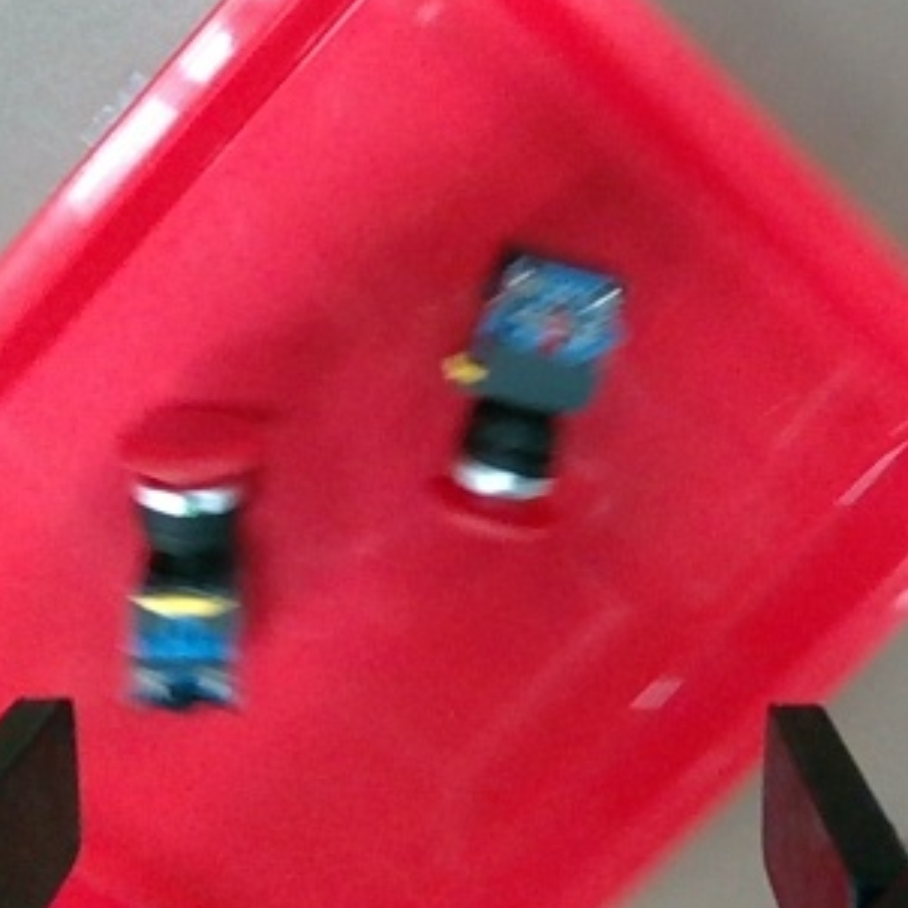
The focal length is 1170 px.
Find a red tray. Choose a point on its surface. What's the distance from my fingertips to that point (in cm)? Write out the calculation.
Where the fingertips would meet: pixel (426, 727), depth ≈ 16.4 cm
Red tray: pixel (485, 723), depth ≈ 37.4 cm
Ahead = object depth - fingertip depth = 37.4 - 16.4 = 21.0 cm
Right of the fingertips ≈ 0.6 cm
Down from the fingertips ≈ 7.8 cm
Distance = √(ahead² + right² + down²) = √(21.0² + 0.6² + 7.8²) = 22.4 cm
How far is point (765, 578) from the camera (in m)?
0.37
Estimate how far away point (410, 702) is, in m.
0.37
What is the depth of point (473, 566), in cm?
36.0
